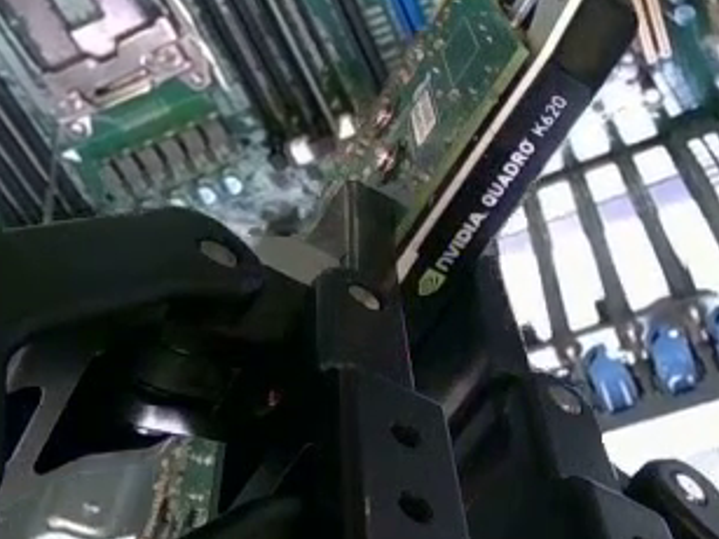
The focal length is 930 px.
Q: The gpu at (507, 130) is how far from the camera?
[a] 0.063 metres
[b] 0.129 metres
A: [b]
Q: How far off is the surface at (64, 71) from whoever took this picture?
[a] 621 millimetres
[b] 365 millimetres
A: [b]
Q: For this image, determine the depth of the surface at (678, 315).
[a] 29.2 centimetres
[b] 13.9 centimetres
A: [a]
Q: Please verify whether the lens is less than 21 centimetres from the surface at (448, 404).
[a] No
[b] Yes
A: [b]
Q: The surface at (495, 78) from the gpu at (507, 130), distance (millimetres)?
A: 8 millimetres
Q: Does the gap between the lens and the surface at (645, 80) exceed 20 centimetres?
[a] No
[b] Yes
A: [b]
